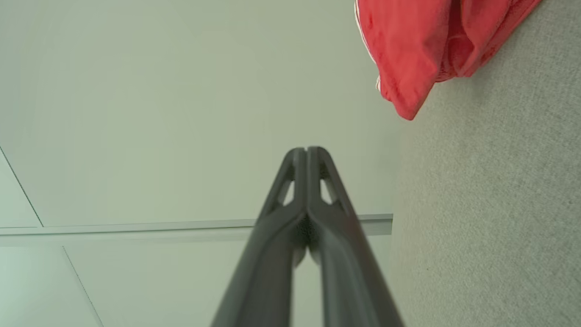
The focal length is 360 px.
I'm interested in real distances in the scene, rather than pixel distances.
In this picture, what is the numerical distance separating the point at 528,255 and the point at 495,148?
0.058 meters

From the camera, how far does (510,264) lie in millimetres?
204

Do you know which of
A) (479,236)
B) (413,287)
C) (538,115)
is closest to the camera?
(538,115)

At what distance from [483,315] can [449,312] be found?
50mm

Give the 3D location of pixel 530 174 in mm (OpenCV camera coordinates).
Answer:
(120, 5, 179)

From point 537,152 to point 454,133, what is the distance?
0.254 ft

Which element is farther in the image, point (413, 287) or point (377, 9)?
point (413, 287)

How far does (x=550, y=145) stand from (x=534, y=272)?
67 mm

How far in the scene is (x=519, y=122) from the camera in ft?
0.595

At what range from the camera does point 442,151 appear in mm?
269

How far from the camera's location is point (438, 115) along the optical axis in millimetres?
268

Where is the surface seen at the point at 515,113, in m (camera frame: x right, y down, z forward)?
(0.117, -0.026, 0.184)

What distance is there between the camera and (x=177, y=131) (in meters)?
0.513

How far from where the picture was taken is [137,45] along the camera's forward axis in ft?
1.493

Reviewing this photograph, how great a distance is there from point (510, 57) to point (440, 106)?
0.083 meters

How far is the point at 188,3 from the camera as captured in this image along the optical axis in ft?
1.439

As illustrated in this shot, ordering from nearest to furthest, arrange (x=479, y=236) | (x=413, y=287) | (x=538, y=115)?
(x=538, y=115), (x=479, y=236), (x=413, y=287)

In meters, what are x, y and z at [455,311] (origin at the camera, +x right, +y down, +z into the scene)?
(0.122, 0.108, 0.274)

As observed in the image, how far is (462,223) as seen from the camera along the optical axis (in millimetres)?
248

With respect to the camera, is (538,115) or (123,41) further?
(123,41)

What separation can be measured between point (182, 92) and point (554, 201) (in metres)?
0.431

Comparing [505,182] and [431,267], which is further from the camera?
[431,267]

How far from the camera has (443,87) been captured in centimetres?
25.6
